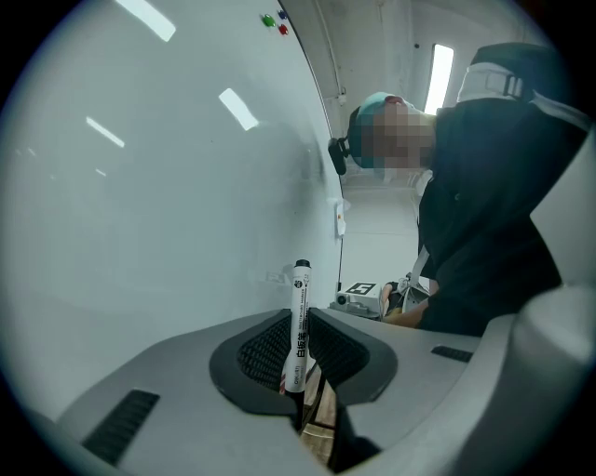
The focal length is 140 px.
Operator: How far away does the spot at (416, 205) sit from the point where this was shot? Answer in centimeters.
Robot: It's 210.8cm away.
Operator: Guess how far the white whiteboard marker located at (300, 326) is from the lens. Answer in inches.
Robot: I'd say 3.4in.
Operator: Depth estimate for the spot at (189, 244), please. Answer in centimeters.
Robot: It's roughly 7.5cm from the lens.
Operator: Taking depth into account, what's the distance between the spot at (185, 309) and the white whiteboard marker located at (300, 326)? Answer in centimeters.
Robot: Roughly 7.6cm.
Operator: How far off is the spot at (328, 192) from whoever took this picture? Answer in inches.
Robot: 17.9in or so.
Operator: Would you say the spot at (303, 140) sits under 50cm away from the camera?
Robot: yes
